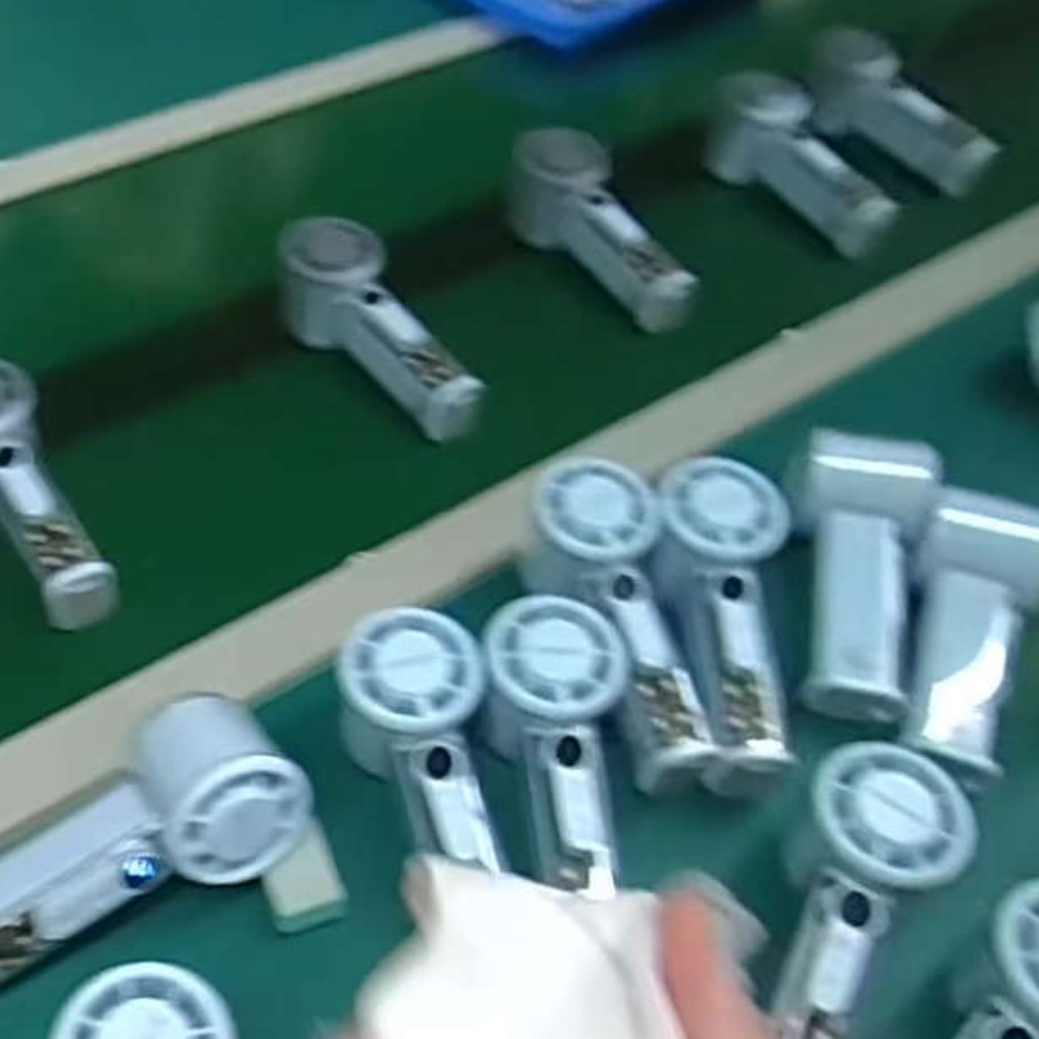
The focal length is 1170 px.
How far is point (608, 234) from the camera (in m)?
0.718
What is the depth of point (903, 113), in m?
0.791
